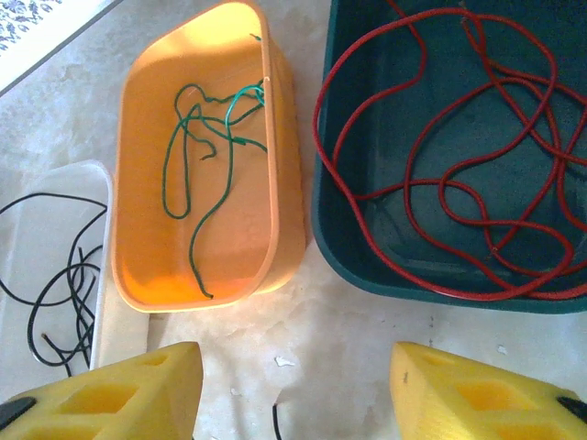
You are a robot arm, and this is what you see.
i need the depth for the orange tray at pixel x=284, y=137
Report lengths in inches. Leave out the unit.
10.4
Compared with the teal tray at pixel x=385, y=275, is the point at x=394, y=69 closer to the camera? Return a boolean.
false
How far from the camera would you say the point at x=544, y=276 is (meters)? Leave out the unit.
0.160
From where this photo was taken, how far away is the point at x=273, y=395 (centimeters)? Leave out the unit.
27.8
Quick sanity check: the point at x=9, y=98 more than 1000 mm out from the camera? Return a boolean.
false
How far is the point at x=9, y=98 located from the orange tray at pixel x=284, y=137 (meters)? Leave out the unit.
0.612
